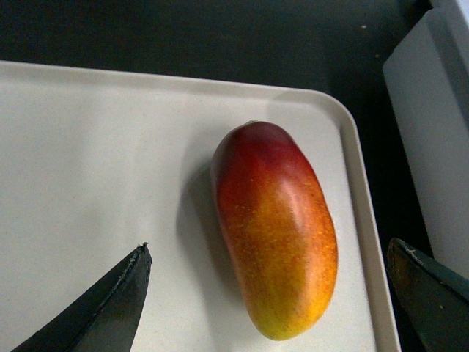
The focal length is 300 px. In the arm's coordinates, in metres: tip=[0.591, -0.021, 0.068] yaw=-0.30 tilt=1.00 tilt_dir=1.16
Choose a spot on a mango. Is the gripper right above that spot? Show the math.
Mango: at (275, 227)
Spot straight below the gripper: (247, 270)
Offset right in the picture ≈ 0.011 m
Offset up in the picture ≈ 0.017 m
Picture right, in the arm's axes = (cos(yaw), sin(yaw)) = (cos(-0.30), sin(-0.30)) = (0.955, -0.296)
Picture up, in the arm's axes = (-sin(yaw), cos(yaw)) = (0.296, 0.955)
Move = offset right × picture right + offset up × picture up = 0.011 × (0.955, -0.296) + 0.017 × (0.296, 0.955) = (0.016, 0.013) m
Target = tip + move = (0.591, -0.021) + (0.016, 0.013) = (0.607, -0.008) m
Length of the move = √(0.016² + 0.013²) = 0.021 m
Lined up (within 0.02 m)? 0.021 ≥ 0.02, so no
